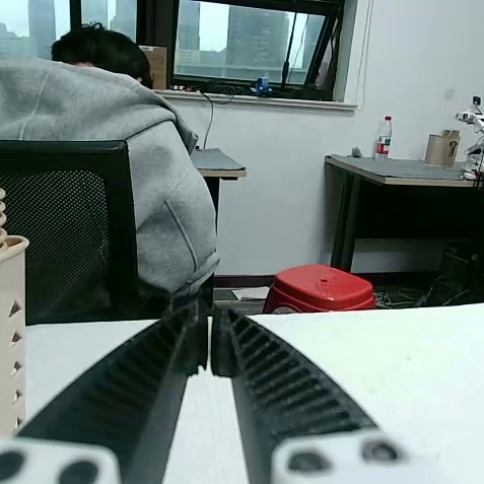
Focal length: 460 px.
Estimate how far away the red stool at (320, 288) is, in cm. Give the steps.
Actual size ~ 23.4 cm
Edges: (271, 289), (373, 287)
Size in the image = sqrt((373 - 271)**2 + (289 - 287)**2) = 102 px
Depth = focal length * actual size / size in the image = 460 * 23.4 / 102 = 105.5 cm
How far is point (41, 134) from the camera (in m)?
0.561
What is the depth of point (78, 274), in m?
0.546
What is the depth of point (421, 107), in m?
1.580
